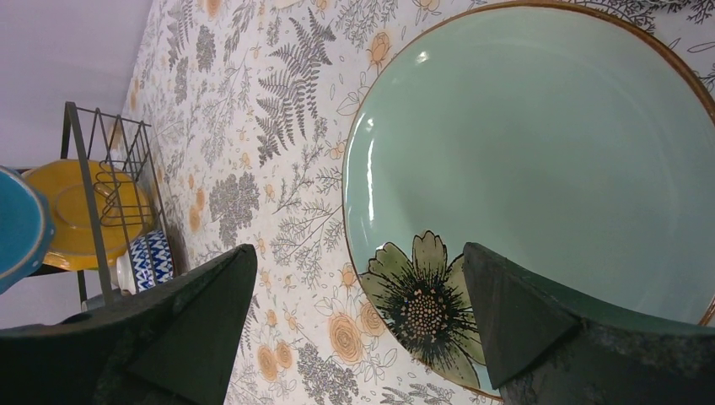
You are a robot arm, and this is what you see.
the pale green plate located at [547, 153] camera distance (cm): 18.2
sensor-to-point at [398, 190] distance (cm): 24.9
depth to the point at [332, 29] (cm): 28.7
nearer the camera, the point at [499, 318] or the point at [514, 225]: point at [499, 318]
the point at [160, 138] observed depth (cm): 60.6
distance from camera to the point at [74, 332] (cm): 6.1
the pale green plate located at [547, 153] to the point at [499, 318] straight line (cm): 10.7
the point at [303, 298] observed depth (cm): 34.3
